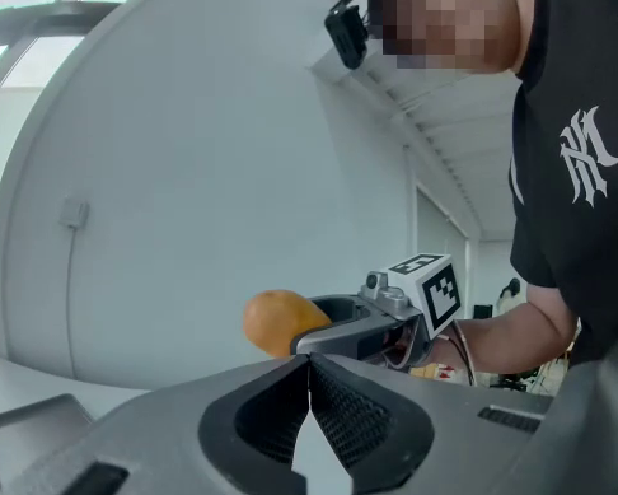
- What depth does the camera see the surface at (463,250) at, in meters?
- approx. 3.302 m
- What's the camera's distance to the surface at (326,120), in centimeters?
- approx. 98.9 cm
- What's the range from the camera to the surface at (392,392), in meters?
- approx. 0.060 m
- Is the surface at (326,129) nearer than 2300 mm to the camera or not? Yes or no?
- yes
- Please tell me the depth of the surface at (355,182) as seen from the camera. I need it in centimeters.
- approx. 109.9 cm
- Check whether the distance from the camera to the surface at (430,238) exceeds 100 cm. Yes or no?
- yes
